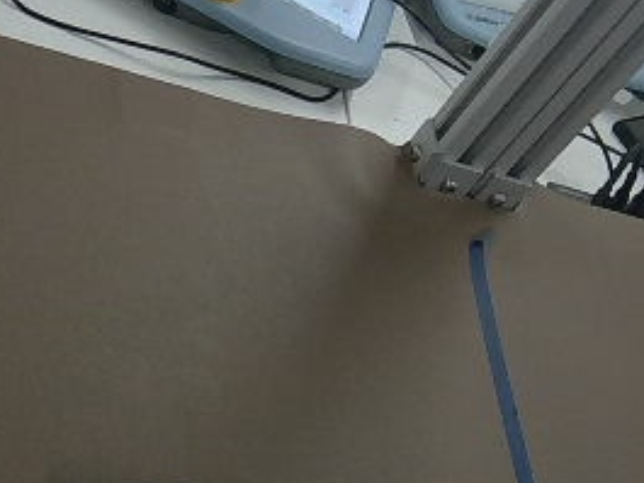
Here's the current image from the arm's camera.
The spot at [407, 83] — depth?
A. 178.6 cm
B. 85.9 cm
B. 85.9 cm
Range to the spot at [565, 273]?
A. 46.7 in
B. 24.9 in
B. 24.9 in
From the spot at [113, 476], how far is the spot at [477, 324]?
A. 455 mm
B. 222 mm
B. 222 mm
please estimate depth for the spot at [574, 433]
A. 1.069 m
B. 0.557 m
B. 0.557 m
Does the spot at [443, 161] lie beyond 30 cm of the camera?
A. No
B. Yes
B. Yes
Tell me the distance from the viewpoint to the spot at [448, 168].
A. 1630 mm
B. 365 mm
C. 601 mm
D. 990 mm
C. 601 mm
